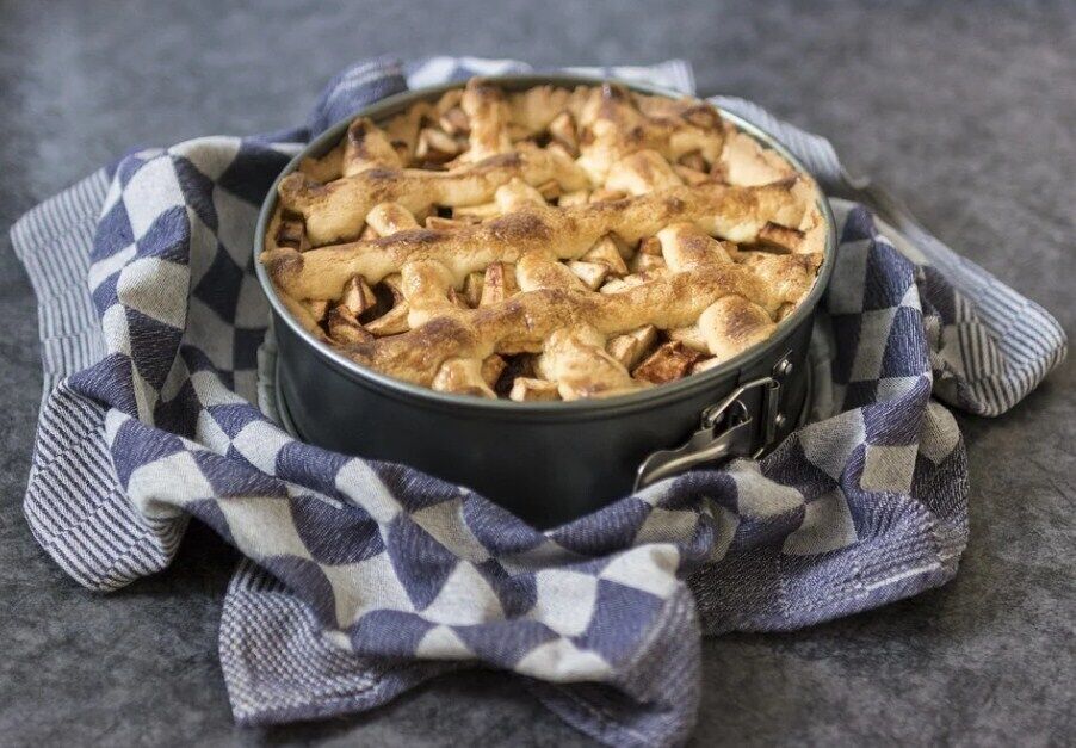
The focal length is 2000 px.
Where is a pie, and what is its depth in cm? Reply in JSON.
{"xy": [543, 241], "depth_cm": 85.9}
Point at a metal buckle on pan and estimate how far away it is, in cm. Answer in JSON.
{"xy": [722, 432], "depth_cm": 81.9}
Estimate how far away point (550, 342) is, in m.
0.813
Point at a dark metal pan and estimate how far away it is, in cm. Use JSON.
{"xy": [540, 433], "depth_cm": 78.4}
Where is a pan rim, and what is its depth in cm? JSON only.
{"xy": [539, 408], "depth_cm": 77.1}
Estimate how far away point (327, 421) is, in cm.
83.4
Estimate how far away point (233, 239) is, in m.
0.950
